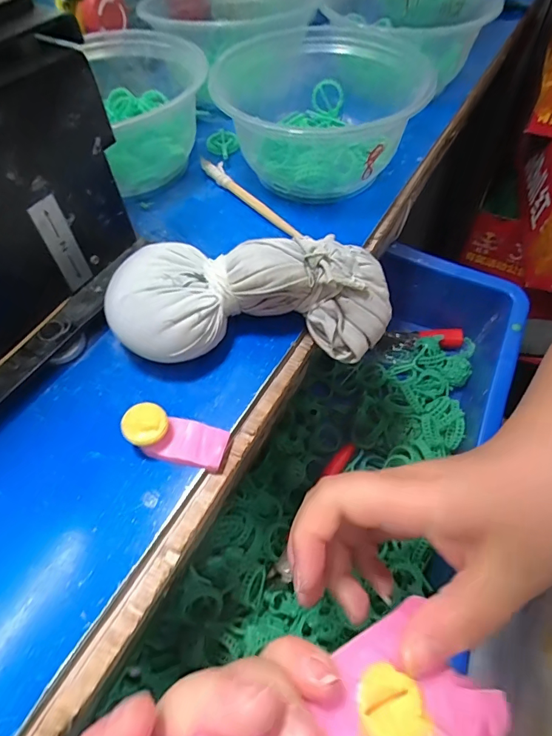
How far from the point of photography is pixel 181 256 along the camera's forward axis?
0.694 ft

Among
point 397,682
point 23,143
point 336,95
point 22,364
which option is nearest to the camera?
point 397,682

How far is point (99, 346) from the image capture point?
0.754 ft

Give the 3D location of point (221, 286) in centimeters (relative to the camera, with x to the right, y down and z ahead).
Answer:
(-2.6, -3.9, 20.7)

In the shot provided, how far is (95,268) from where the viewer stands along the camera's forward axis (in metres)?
0.23

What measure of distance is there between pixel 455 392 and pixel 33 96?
35.1 centimetres

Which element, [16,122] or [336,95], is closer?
[16,122]

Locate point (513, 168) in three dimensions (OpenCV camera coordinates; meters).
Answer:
(0.321, -0.270, 0.579)

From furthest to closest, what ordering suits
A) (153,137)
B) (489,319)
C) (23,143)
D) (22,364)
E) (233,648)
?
(489,319) > (153,137) > (233,648) > (22,364) > (23,143)

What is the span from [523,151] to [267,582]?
58.5 cm

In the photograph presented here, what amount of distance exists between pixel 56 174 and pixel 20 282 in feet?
0.17

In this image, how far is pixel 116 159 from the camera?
27.6cm

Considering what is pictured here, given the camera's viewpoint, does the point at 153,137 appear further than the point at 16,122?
Yes

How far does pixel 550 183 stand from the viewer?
1.560 ft

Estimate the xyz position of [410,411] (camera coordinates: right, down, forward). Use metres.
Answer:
(0.108, 0.035, 0.343)

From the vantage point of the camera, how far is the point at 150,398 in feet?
0.69

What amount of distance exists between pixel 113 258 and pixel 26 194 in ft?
0.21

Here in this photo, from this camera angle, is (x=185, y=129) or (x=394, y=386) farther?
(x=394, y=386)

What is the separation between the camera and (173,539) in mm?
181

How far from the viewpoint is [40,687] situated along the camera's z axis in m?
0.15

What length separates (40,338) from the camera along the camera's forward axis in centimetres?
21.4

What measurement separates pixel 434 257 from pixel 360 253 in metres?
0.15
